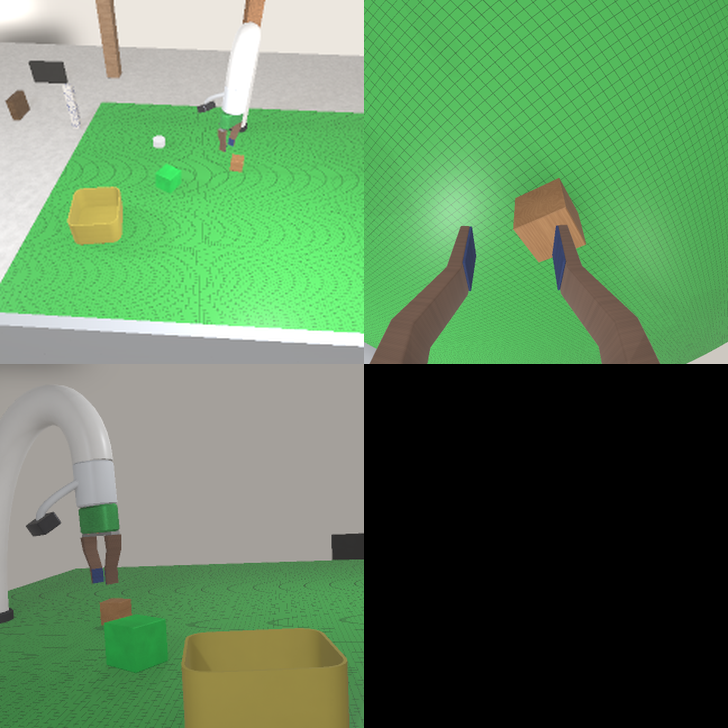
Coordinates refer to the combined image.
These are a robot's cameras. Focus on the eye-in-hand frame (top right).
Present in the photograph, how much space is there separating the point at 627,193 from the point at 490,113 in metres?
0.143

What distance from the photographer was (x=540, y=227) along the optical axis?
0.187 metres

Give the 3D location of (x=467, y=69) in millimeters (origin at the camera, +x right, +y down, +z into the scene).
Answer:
(-55, -83, 165)

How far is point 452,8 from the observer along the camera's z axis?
0.140 meters

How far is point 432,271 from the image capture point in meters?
0.273

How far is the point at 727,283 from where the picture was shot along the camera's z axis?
351 millimetres

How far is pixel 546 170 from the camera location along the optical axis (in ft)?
0.698

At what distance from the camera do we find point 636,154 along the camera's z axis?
0.211 metres

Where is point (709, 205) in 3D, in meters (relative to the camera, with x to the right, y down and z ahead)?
(0.192, 0.027, 0.250)

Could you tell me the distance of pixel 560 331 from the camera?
1.202ft

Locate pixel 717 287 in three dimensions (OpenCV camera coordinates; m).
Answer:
(0.317, 0.184, 0.353)

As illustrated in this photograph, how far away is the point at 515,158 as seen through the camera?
205 millimetres

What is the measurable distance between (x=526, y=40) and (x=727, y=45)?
18.1cm

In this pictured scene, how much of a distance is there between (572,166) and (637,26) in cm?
12.7

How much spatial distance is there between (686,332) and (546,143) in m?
0.554

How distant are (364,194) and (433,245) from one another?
0.094 metres

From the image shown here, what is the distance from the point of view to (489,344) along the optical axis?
1.270ft
